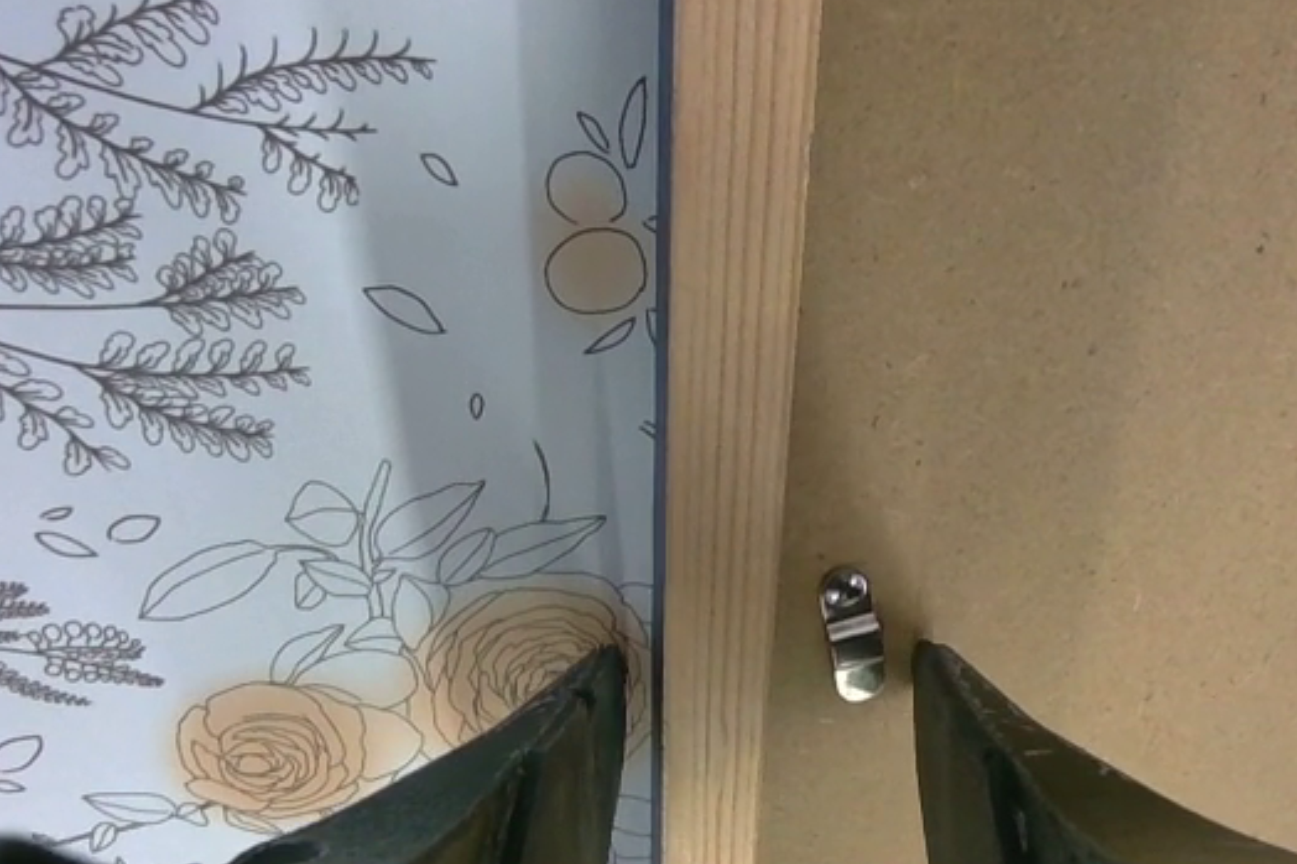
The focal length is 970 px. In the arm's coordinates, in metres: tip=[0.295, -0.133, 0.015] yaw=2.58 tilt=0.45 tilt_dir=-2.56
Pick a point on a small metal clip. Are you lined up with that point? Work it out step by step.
Small metal clip: at (855, 637)
Spot straight below the gripper: (765, 672)
Error right in the image ≈ 0.013 m
Error up in the image ≈ 0.005 m
Image right, in the arm's axes = (cos(yaw), sin(yaw)) = (cos(2.58), sin(2.58)) = (-0.846, 0.533)
Image up, in the arm's axes = (-sin(yaw), cos(yaw)) = (-0.533, -0.846)
Move = error right × image right + error up × image up = 0.013 × (-0.846, 0.533) + 0.005 × (-0.533, -0.846) = (-0.014, 0.003) m
New position = tip + move = (0.295, -0.133) + (-0.014, 0.003) = (0.281, -0.130) m
Length of the move = √((-0.014)² + 0.003²) = 0.014 m
Lined up (within 0.02 m)? 0.014 < 0.02, so yes
